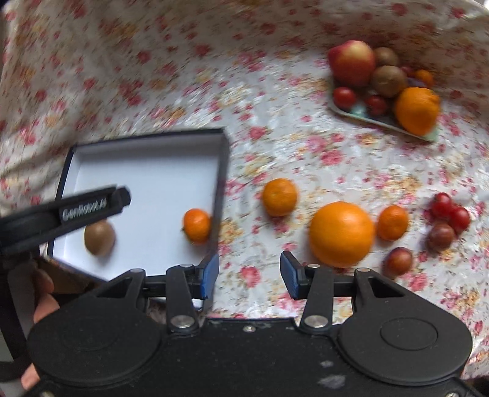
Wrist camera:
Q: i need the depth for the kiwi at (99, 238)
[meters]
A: The kiwi at (99, 238) sits about 0.265 meters away.
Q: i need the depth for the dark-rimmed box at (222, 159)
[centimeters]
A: It's about 26.1 centimeters away.
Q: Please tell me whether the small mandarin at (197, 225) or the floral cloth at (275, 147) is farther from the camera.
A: The floral cloth is the farther one.
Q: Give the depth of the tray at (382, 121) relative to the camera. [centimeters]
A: 27.6 centimeters from the camera.
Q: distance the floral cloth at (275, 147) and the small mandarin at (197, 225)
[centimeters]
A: 14.4 centimeters
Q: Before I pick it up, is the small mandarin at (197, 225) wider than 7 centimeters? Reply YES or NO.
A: NO
